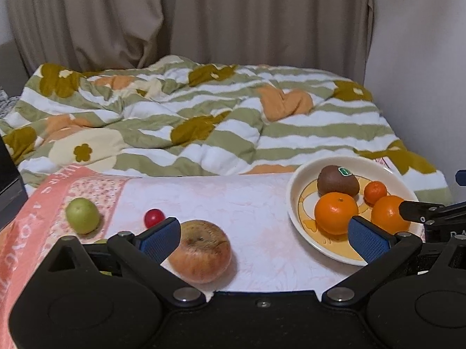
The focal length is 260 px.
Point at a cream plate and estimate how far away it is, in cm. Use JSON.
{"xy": [299, 182], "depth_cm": 37.5}
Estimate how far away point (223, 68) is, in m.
1.224
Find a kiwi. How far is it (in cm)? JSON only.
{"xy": [337, 180], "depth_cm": 35.2}
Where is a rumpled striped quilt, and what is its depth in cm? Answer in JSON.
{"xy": [201, 119], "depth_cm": 83.6}
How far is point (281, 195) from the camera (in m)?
0.384
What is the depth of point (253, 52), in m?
1.362
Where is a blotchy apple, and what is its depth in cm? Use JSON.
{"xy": [200, 251], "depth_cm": 24.2}
